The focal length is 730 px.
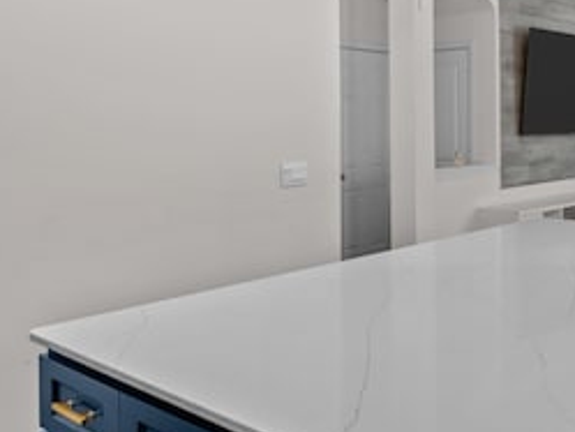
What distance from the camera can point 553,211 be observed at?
5.93 metres

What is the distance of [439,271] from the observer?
7.28 ft

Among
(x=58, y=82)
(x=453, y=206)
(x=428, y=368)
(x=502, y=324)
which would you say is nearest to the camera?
(x=428, y=368)

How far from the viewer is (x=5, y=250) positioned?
2.70 metres

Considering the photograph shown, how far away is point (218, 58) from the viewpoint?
3.20 meters

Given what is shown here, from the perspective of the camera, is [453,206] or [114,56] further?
[453,206]

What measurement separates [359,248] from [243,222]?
2655 millimetres

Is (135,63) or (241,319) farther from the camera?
(135,63)

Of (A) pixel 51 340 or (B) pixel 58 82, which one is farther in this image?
(B) pixel 58 82

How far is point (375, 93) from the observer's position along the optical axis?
19.4 feet

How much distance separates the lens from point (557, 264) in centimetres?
228

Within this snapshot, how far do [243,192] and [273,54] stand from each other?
2.17ft

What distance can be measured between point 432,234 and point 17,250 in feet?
9.72

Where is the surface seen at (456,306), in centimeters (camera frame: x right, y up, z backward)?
(43, -22, -182)

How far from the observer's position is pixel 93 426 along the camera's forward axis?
5.14 ft

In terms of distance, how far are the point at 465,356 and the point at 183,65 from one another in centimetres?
204

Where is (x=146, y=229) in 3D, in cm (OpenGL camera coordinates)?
(-55, -4, -305)

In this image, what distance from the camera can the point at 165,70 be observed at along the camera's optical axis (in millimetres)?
3032

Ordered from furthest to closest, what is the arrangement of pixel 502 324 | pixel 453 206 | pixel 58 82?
pixel 453 206
pixel 58 82
pixel 502 324

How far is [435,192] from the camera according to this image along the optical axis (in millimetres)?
4958

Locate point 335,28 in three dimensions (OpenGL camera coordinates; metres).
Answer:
(0.26, 0.97, -3.68)

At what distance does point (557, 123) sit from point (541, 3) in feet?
3.55

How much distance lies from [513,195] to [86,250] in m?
3.88
